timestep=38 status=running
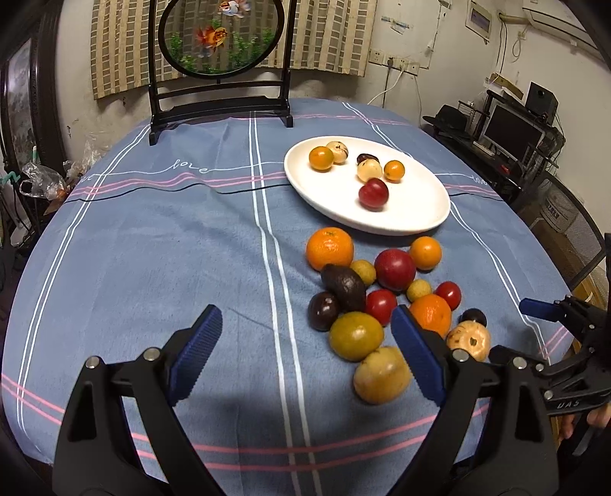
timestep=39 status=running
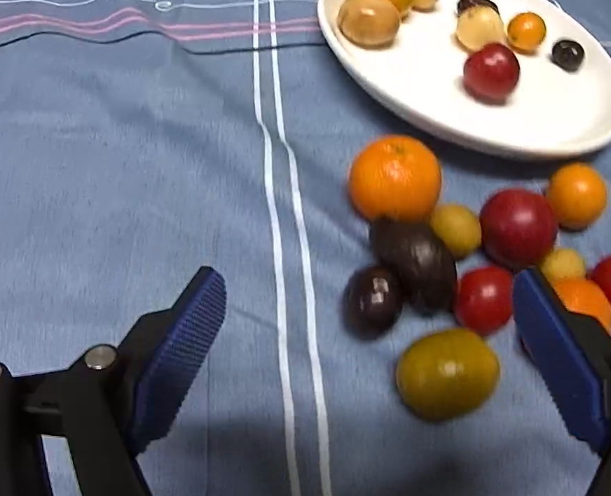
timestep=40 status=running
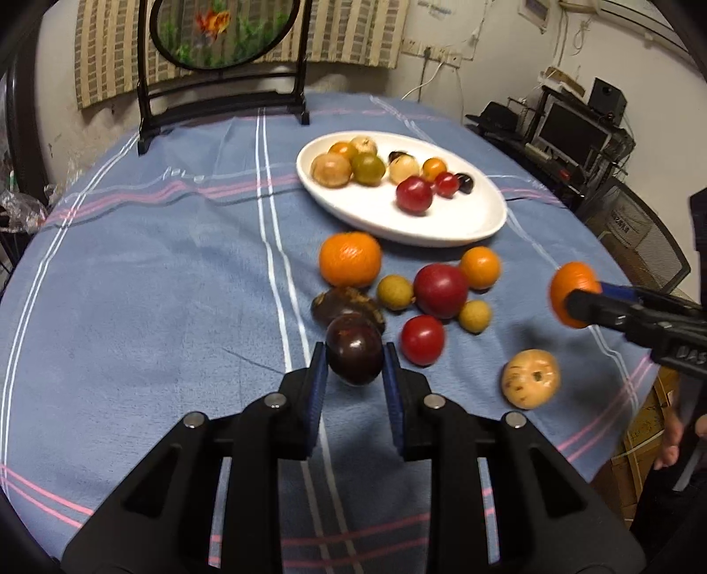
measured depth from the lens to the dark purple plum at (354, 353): 4 inches
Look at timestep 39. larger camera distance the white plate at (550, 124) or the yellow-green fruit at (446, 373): the white plate
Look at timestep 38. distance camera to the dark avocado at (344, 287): 7 inches
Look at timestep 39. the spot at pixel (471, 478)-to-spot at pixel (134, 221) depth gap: 2 inches
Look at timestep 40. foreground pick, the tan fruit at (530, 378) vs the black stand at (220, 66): the tan fruit
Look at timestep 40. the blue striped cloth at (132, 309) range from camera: 6 inches
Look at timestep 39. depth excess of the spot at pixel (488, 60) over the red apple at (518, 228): 2 inches
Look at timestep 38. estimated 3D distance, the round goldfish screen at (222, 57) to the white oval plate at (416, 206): 21 inches
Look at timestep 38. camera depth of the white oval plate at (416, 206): 13 inches
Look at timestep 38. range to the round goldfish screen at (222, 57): 16 inches
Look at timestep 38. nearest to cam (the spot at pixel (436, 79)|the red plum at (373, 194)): the red plum at (373, 194)
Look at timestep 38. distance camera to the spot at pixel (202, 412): 5 inches
